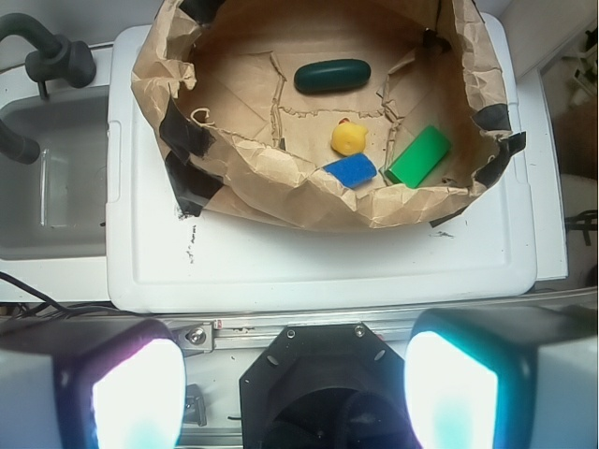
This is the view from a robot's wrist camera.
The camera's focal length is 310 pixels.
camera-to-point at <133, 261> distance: 30.3cm
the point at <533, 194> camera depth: 30.6cm
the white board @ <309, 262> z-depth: 29.9cm
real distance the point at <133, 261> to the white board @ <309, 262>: 17.4cm
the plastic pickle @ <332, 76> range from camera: 28.8cm
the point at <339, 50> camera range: 30.3cm
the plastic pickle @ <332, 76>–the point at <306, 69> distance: 2.6cm
